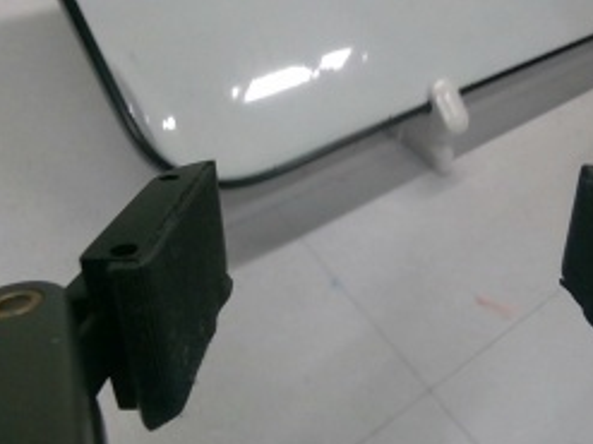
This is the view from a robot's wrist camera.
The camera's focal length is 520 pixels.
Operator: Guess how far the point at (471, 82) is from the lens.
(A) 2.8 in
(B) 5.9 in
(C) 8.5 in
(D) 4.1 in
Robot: C
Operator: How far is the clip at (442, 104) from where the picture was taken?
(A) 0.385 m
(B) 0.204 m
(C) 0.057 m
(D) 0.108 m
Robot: B
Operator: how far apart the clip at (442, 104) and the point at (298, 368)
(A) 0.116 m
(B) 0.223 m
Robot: A
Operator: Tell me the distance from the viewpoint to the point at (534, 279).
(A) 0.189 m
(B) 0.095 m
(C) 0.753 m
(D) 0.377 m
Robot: A
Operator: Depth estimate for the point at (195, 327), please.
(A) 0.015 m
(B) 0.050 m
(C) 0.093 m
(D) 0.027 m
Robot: C
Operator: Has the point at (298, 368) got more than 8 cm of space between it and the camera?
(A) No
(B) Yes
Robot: B
